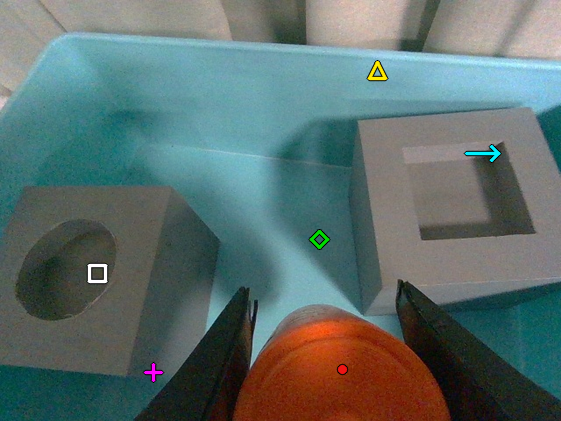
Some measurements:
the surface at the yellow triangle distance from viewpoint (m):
0.183
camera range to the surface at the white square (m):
0.172
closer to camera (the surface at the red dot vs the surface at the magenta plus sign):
surface at the red dot
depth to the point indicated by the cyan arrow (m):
0.171
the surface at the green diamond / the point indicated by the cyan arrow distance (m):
0.121
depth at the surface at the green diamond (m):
0.248
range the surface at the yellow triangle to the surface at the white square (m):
0.176
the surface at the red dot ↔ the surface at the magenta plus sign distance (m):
0.127
